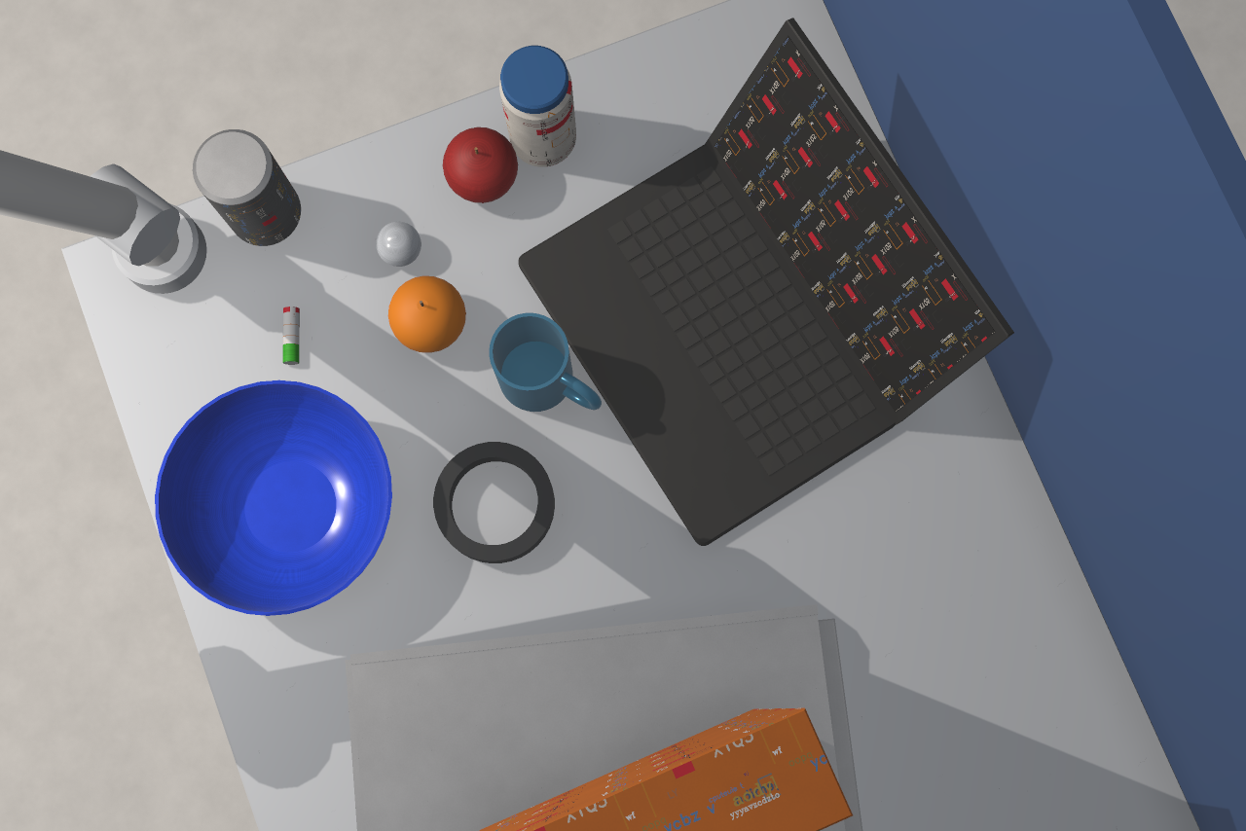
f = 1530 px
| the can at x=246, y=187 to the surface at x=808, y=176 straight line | 47cm. |
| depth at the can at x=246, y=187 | 126cm. |
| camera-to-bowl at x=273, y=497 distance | 133cm. |
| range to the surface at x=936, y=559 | 132cm. |
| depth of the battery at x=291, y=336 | 134cm. |
